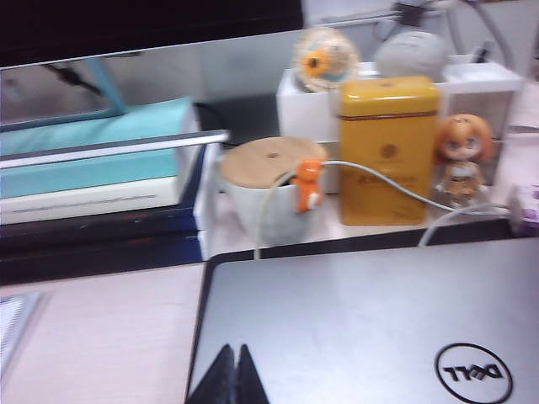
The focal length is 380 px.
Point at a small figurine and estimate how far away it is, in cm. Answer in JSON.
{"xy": [465, 134], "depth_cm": 35.4}
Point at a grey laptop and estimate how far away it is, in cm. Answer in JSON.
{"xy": [429, 324], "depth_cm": 25.0}
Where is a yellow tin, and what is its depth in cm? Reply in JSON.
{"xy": [388, 114], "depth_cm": 33.4}
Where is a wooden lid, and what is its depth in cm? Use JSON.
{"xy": [255, 164], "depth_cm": 36.2}
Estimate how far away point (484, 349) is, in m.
0.23
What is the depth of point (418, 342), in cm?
23.9
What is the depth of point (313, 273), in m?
0.30
